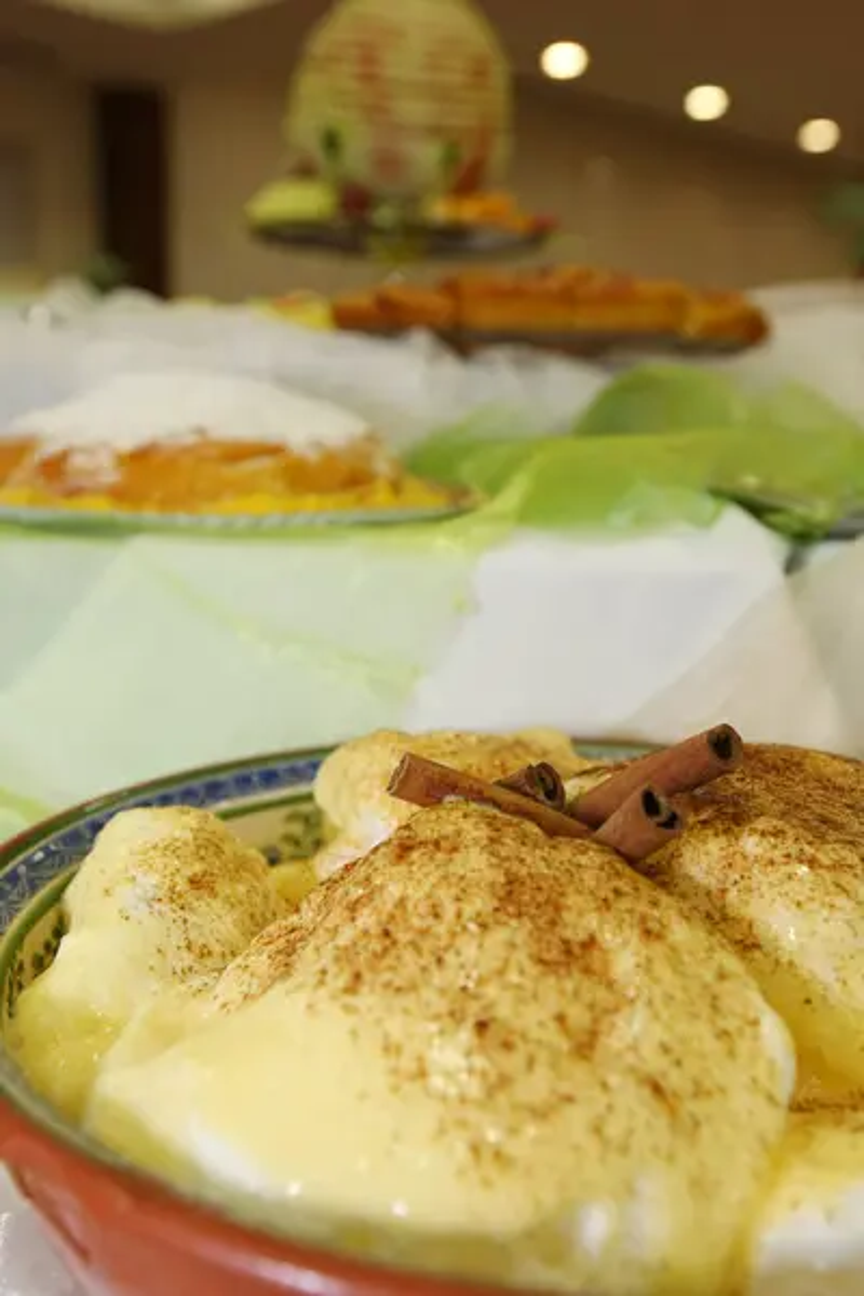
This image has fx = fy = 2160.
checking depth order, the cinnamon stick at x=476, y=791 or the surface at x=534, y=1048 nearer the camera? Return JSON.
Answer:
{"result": "surface at x=534, y=1048"}
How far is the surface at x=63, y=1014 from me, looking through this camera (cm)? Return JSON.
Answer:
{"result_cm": 39.2}
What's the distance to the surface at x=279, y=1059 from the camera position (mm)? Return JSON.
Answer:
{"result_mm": 344}
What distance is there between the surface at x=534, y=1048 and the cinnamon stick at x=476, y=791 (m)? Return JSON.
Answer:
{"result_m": 0.072}
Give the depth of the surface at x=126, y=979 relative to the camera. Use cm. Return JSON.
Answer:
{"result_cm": 40.0}
